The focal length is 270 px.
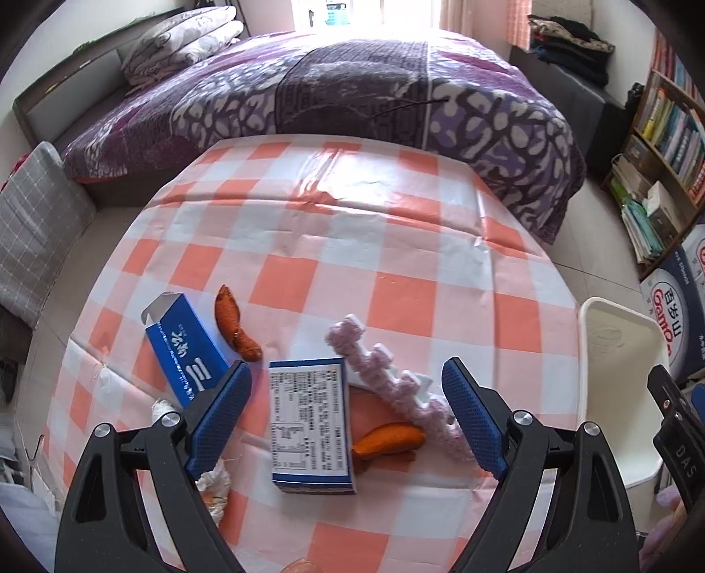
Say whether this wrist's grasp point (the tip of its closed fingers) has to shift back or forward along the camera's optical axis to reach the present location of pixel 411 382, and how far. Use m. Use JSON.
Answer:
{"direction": "forward", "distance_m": 0.042}

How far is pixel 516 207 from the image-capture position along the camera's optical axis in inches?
14.77

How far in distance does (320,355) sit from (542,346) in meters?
0.202

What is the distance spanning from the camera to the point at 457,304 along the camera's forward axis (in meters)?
0.228

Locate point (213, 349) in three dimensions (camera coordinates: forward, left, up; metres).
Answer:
(0.183, 0.100, -0.043)

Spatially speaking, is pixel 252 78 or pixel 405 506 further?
pixel 252 78

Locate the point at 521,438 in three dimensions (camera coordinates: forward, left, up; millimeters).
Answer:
(60, -52, -43)

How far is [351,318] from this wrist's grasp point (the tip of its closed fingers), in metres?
0.052

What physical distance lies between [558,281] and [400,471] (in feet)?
0.835

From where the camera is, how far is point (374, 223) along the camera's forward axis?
272 millimetres

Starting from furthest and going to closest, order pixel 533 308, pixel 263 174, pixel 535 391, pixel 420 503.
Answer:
1. pixel 263 174
2. pixel 533 308
3. pixel 535 391
4. pixel 420 503

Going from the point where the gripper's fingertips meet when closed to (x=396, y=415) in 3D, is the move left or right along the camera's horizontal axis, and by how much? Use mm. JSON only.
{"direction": "right", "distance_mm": 37}

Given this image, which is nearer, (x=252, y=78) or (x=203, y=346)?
(x=203, y=346)

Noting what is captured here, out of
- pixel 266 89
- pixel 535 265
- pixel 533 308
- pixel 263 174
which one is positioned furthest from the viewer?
pixel 266 89

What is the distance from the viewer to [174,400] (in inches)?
7.75

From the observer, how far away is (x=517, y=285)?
9.22 inches

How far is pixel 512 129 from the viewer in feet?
1.015

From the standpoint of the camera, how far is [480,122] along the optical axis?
0.321 metres

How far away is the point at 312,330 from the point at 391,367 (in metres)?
0.075

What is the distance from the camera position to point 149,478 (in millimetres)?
157

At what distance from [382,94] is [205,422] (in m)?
0.452

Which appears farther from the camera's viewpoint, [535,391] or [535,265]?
[535,265]

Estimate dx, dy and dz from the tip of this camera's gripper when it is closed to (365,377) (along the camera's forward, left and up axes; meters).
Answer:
(0.048, -0.013, -0.023)

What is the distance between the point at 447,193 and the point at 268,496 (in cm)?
36.2

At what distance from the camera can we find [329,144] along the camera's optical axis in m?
0.363

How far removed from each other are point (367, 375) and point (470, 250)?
0.549 feet

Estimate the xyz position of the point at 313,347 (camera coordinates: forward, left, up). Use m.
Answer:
(0.218, 0.027, -0.046)
